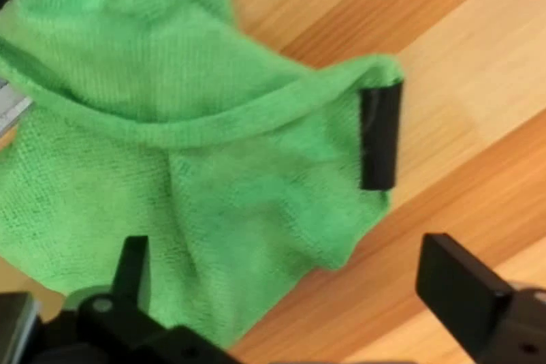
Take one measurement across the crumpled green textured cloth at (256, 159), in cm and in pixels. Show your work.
Physical size: about 15.9 cm
Opposite edges: (21, 91), (389, 198)
Size in the image = sqrt((389 - 21)^2 + (198 - 91)^2) = 383 px
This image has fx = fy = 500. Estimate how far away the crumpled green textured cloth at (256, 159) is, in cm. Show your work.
Distance from the camera = focal length * physical size / size in the image = 500 * 15.9 / 383 = 20.8 cm
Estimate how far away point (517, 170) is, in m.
0.23
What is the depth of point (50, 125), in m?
0.20
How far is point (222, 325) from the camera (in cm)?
22.3
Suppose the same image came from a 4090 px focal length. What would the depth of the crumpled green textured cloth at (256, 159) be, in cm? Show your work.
Distance from the camera = focal length * physical size / size in the image = 4090 * 15.9 / 383 = 169.8 cm
